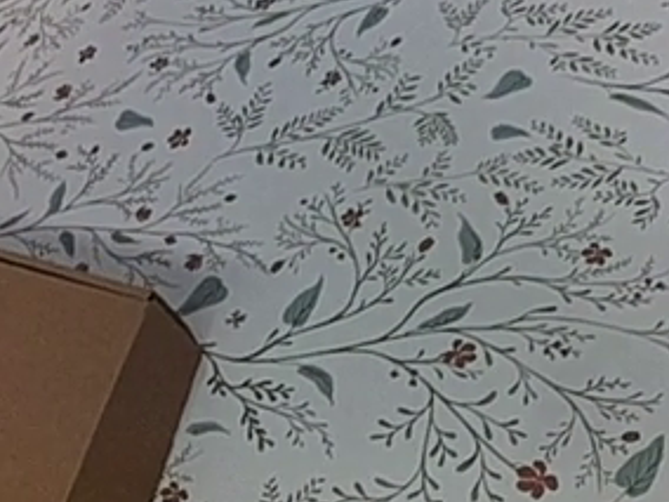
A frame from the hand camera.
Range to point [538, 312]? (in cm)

40.1 centimeters

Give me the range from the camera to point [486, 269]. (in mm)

421 millimeters

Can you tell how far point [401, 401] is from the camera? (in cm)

39.4 centimeters

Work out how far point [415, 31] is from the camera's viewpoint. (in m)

0.530 meters

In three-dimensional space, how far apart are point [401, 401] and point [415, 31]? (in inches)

10.3 inches

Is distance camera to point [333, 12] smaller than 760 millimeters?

Yes

